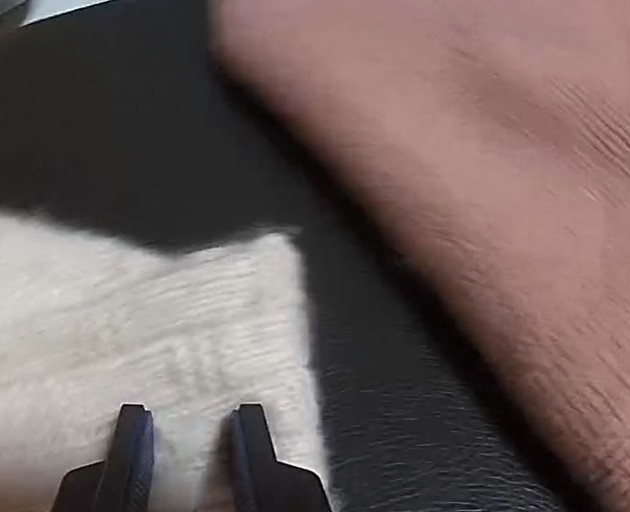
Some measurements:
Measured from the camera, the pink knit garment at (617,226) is 15.9 centimeters away.
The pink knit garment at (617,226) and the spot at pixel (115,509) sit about 15.8 centimeters from each other.
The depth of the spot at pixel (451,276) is 15.7 centimeters.
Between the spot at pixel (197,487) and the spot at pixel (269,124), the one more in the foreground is the spot at pixel (197,487).
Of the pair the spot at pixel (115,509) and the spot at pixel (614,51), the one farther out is the spot at pixel (614,51).
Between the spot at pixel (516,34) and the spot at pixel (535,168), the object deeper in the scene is the spot at pixel (516,34).
